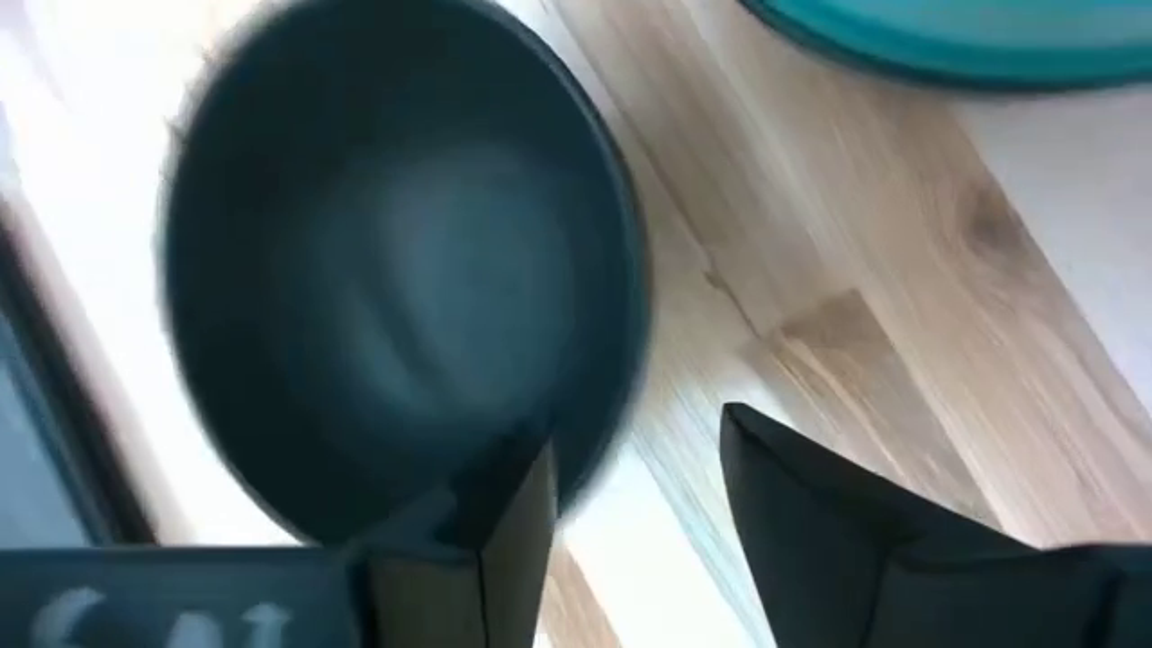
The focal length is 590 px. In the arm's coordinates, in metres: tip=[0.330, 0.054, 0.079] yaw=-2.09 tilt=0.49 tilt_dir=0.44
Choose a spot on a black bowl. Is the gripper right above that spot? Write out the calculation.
Black bowl: at (405, 260)
Spot straight below the gripper: (722, 370)
Offset right in the image ≈ -0.102 m
Offset up in the image ≈ 0.037 m
Image right, in the arm's axes = (cos(yaw), sin(yaw)) = (cos(-2.09), sin(-2.09)) = (-0.496, -0.868)
Image up, in the arm's axes = (-sin(yaw), cos(yaw)) = (0.868, -0.496)
Move = offset right · image right + offset up · image up = -0.102 · (-0.496, -0.868) + 0.037 · (0.868, -0.496) = (0.083, 0.070) m
Goal = tip + move = (0.330, 0.054) + (0.083, 0.070) = (0.413, 0.124) m
Length of the move = √(0.083² + 0.070²) = 0.109 m
Lined up (within 0.02 m)? 0.109 ≥ 0.02, so no
